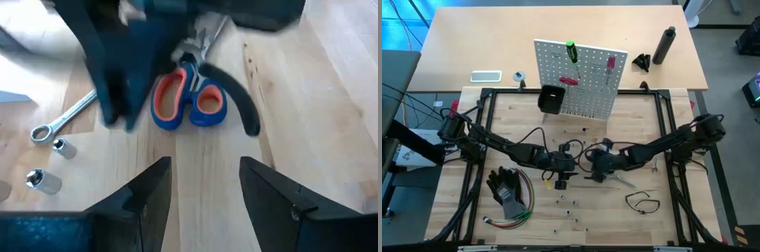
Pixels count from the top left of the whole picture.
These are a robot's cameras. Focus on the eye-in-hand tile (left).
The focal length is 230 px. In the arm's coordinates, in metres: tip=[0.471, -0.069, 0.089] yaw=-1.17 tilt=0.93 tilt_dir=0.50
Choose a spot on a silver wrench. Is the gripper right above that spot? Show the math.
Silver wrench: at (65, 119)
Going straight down, the gripper lands at: (216, 211)
Offset right in the image ≈ -0.157 m
Offset up in the image ≈ 0.098 m
Image right, in the arm's axes = (cos(yaw), sin(yaw)) = (cos(-1.17), sin(-1.17)) = (0.390, -0.921)
Image up, in the arm's axes = (-sin(yaw), cos(yaw)) = (0.921, 0.390)
Move = offset right * image right + offset up * image up = -0.157 * (0.390, -0.921) + 0.098 * (0.921, 0.390) = (0.029, 0.183) m
Target = tip + move = (0.471, -0.069) + (0.029, 0.183) = (0.500, 0.114) m
Distance to move = sqrt(0.029^2 + 0.183^2) = 0.185 m
Lined up (within 0.02 m)? 0.185 >= 0.02, so no
